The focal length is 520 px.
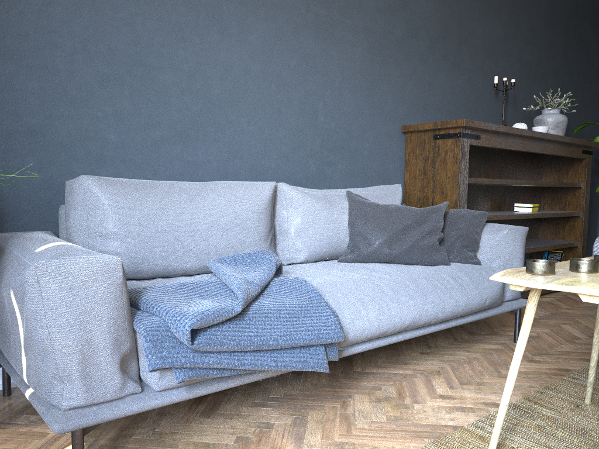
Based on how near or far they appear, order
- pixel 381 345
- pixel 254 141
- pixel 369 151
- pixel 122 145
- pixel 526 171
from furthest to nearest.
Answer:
pixel 526 171, pixel 369 151, pixel 254 141, pixel 122 145, pixel 381 345

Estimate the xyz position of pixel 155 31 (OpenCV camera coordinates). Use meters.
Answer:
(-0.62, -0.86, 2.22)

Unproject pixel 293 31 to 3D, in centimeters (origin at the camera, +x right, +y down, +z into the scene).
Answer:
(-3, -105, 269)

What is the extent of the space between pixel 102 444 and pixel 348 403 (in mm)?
820

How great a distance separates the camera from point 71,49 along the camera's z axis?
201 centimetres

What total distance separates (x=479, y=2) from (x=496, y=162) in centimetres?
117

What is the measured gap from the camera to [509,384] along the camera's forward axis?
1424mm

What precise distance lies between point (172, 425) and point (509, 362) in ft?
4.94

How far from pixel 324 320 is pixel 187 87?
1.31 m

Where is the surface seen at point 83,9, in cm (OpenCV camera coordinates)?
(-84, -88, 203)

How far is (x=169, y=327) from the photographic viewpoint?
1.34 m

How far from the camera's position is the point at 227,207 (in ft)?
6.83

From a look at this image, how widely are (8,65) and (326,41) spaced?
1.60 m

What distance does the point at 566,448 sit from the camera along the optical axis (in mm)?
1543

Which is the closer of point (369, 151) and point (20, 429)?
point (20, 429)

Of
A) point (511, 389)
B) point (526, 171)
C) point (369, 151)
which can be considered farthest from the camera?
point (526, 171)

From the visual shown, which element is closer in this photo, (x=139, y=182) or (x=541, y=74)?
(x=139, y=182)

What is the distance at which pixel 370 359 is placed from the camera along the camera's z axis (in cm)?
233

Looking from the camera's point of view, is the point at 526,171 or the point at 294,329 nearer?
the point at 294,329

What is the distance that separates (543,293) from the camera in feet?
12.4

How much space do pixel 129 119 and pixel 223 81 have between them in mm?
505

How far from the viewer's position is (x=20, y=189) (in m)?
1.93

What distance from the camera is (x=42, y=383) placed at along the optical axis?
1.25m
